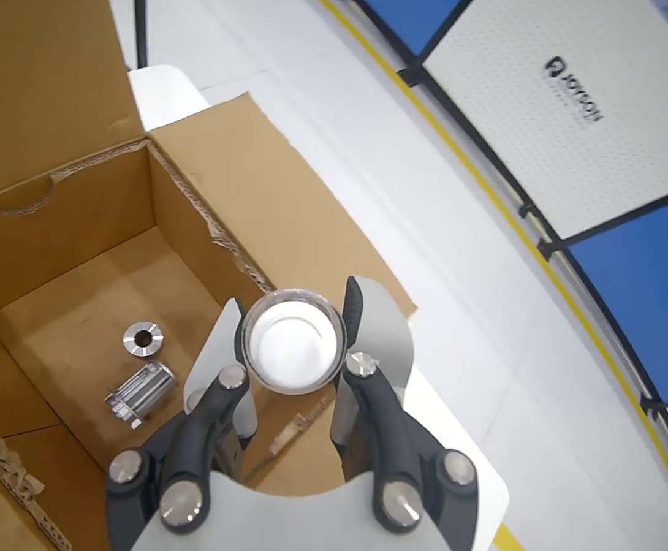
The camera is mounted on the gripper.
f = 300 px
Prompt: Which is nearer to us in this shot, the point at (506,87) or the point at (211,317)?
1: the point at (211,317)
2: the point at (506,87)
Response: 1

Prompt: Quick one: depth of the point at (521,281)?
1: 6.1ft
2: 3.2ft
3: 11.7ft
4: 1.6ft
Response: 1

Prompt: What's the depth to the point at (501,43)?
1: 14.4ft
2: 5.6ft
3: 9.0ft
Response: 2

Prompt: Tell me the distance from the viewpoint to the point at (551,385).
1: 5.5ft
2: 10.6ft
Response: 1

